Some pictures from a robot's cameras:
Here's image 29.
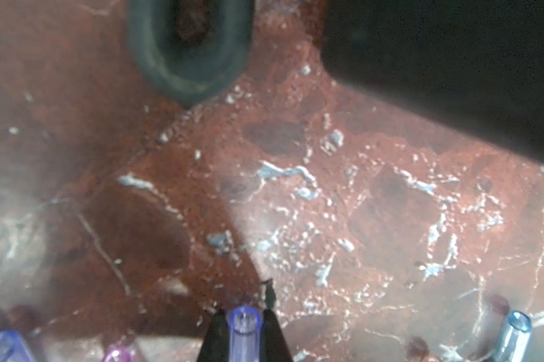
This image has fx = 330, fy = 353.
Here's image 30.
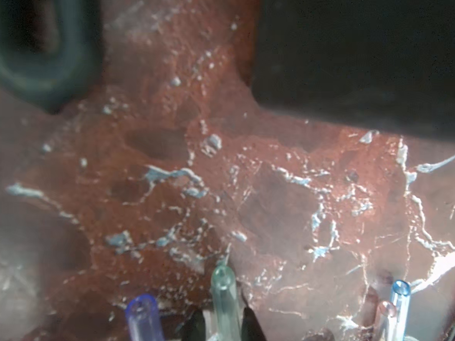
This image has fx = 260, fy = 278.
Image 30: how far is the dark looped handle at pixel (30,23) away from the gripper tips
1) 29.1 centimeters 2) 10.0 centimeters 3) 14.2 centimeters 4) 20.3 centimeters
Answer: 2) 10.0 centimeters
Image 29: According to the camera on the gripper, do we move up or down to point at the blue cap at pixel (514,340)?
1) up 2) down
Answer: 2) down
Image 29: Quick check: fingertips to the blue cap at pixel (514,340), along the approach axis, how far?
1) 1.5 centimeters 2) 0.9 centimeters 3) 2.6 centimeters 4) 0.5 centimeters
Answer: 3) 2.6 centimeters
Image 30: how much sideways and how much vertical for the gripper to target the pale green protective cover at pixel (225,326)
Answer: right: 0.1 centimeters, down: 0.5 centimeters
